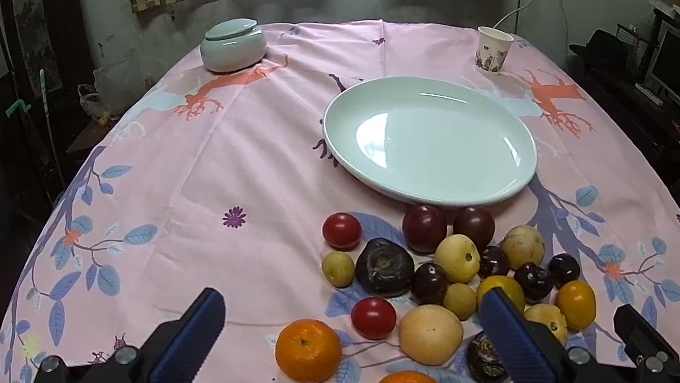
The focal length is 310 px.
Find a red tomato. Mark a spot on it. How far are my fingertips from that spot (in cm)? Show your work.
Where the fingertips would meet: at (350, 281), depth ≈ 13.1 cm
Red tomato: at (373, 317), depth ≈ 20.6 cm
Ahead = object depth − fingertip depth = 20.6 − 13.1 = 7.5 cm
Right of the fingertips ≈ 1.6 cm
Down from the fingertips ≈ 4.7 cm
Straight-line distance = √(ahead² + right² + down²) = √(7.5² + 1.6² + 4.7²) = 9.0 cm
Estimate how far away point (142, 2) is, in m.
0.911
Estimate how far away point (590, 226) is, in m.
0.279
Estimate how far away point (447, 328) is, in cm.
19.2
